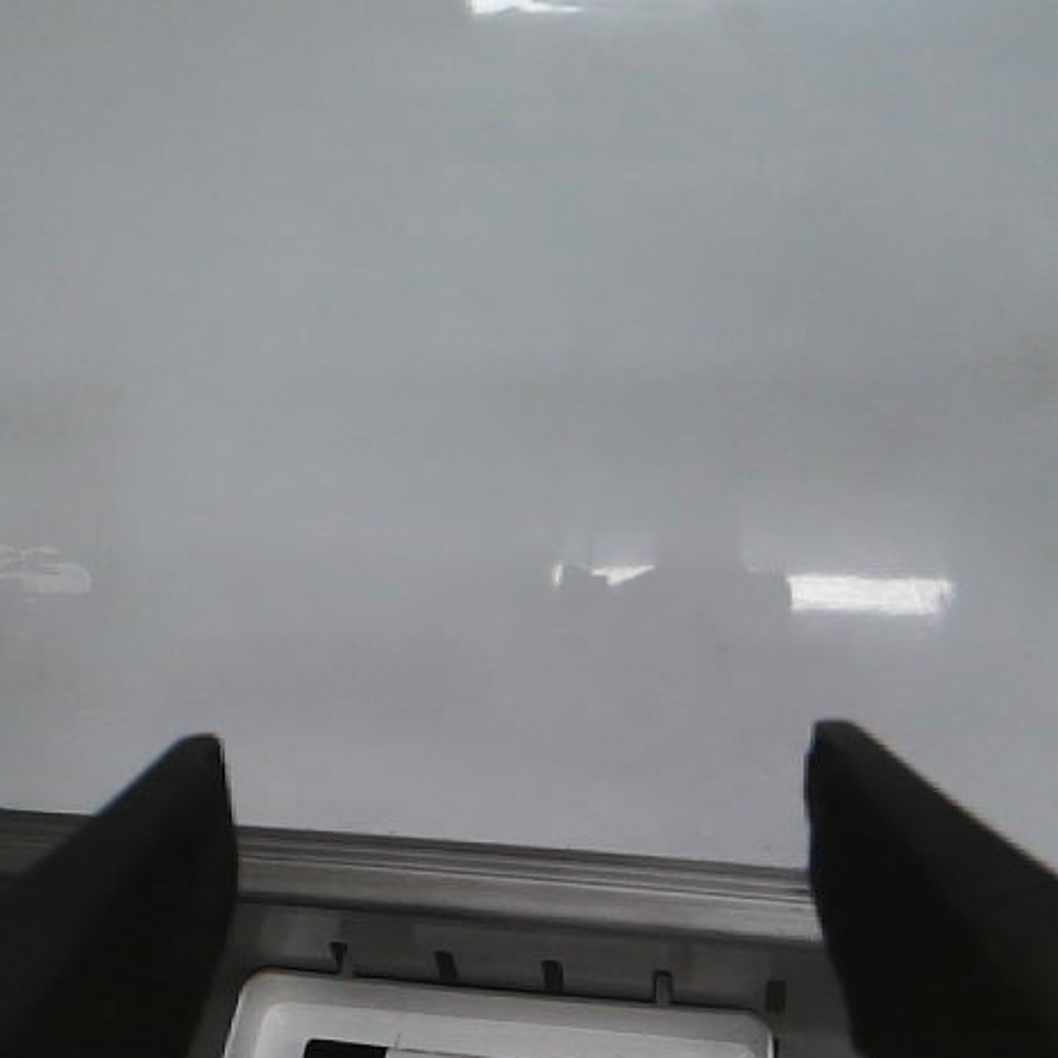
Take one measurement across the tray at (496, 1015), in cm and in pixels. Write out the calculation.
Physical size: about 19.5 cm
Edges: (232, 1020), (761, 1020)
Size in the image = 761 - 232 = 529 px
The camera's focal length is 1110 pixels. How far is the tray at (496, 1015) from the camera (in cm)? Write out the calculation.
Distance from the camera = focal length * physical size / size in the image = 1110 * 19.5 / 529 = 40.9 cm
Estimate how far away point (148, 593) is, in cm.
31.2
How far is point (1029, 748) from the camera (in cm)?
27.7
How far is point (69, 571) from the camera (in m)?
0.316
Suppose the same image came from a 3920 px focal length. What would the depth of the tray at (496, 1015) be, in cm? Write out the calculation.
Distance from the camera = focal length * physical size / size in the image = 3920 * 19.5 / 529 = 144.5 cm
